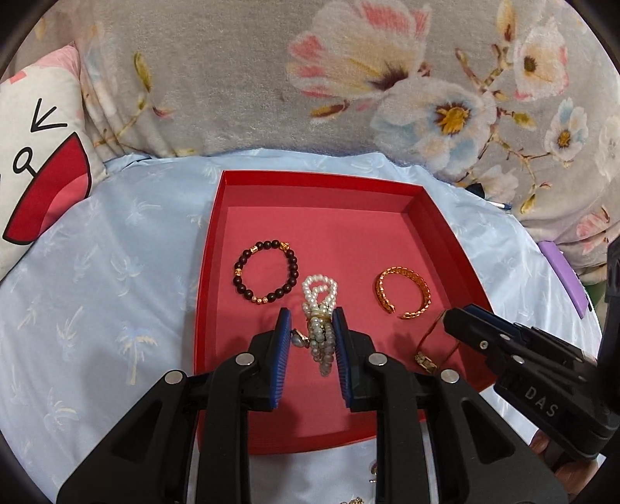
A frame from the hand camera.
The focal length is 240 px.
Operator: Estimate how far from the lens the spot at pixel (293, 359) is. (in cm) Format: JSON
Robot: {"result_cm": 16.9}
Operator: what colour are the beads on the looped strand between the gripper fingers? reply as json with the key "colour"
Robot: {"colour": "white"}
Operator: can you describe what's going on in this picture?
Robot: a black gripper with blue-tipped fingers is reaching over a red tray with a few pieces of jewellery in it, and a strand of pearl-like beads is between its fingers. the tray sits on a pale blue patterned sheet, with a floral fabric behind it and part of a cushion on the left. another black arm marked "DAS" comes in from the right, near a thin gold-coloured piece.
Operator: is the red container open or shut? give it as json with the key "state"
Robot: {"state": "open"}
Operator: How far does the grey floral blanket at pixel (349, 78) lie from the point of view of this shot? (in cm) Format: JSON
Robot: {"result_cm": 25.7}
